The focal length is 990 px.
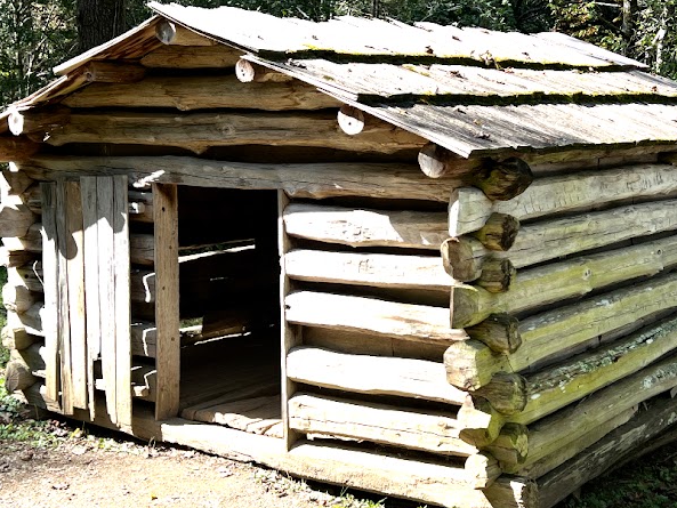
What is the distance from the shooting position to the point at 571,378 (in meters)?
6.68

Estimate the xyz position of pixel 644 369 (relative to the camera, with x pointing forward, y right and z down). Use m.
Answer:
(7.91, 2.45, 0.92)

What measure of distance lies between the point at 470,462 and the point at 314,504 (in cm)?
124

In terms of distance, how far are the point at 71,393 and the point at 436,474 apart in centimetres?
347

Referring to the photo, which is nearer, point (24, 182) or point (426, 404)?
point (426, 404)

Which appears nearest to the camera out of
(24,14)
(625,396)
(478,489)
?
(478,489)

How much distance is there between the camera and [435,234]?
19.7 ft

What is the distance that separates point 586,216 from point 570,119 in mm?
685

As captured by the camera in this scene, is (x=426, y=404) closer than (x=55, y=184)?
Yes

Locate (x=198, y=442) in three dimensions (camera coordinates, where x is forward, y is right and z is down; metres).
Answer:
(7.66, -1.07, 1.44)

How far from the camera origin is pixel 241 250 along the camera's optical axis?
35.6 ft

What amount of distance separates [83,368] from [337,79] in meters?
3.60

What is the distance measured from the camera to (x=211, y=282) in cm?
1058

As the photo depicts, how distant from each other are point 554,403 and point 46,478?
12.3ft

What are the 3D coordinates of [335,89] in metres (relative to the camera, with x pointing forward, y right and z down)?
(5.85, -0.02, -0.97)

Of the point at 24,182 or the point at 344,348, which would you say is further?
the point at 24,182

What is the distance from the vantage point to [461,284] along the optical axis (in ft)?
19.2

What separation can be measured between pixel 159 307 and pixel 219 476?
4.59 ft

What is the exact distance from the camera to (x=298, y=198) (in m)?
6.88

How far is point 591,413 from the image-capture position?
704 centimetres

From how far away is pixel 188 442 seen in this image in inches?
304

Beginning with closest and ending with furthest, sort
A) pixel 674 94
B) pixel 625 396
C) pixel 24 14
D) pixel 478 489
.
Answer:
pixel 478 489, pixel 625 396, pixel 674 94, pixel 24 14

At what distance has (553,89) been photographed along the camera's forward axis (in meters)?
7.51
